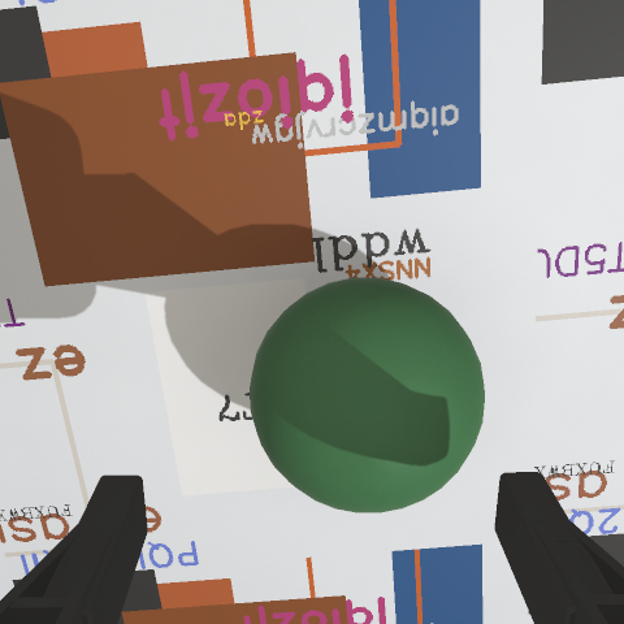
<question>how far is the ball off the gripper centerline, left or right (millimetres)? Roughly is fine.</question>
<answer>10 mm right</answer>
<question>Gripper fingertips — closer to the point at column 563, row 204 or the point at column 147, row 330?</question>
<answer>The point at column 147, row 330</answer>
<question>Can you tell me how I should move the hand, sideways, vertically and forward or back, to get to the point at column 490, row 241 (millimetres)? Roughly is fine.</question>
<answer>48 mm right, 33 mm up and 71 mm forward</answer>
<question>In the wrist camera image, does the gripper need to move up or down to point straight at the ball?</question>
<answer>Up</answer>
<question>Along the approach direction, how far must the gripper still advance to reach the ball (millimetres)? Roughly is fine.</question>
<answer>Approx. 17 mm</answer>
